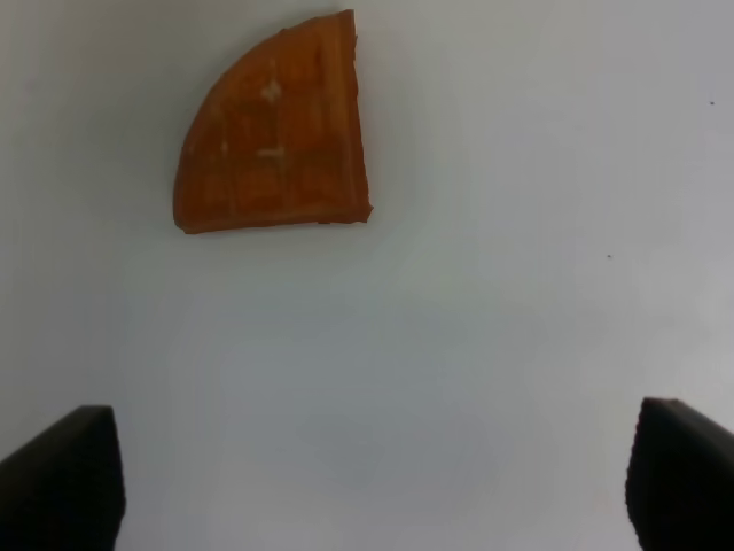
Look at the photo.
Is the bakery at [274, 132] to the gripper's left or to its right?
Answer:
left
